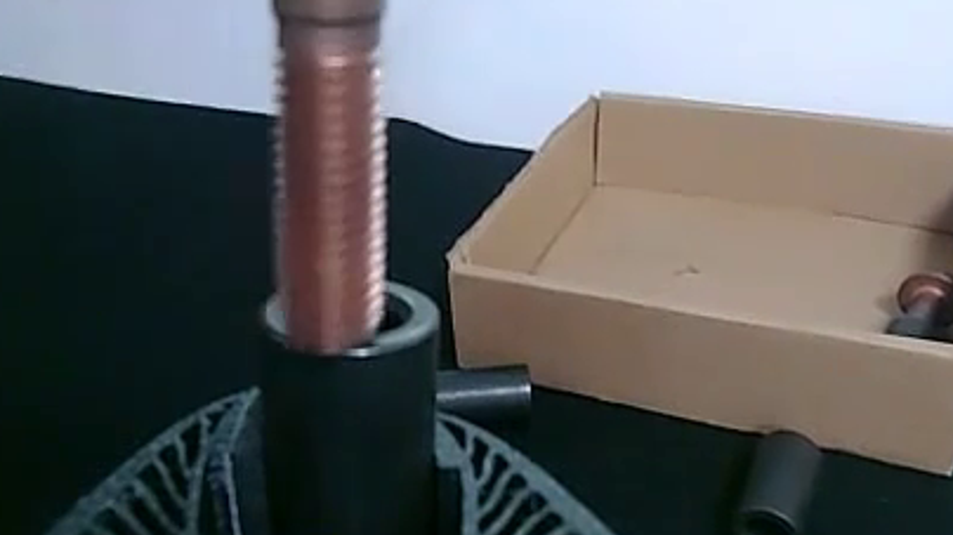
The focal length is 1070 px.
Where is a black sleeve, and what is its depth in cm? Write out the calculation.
Pixel: (352, 484)
Edge pixels: (262, 462), (434, 465)
Size in pixels = √((434 - 262)² + (465 - 462)²) = 172 px
True size ≈ 1.8 cm
Depth = focal length × true size / size in pixels = 1070 × 1.8 / 172 = 11.2 cm
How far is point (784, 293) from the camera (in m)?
0.277
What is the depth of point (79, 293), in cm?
33.4
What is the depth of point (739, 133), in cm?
31.0
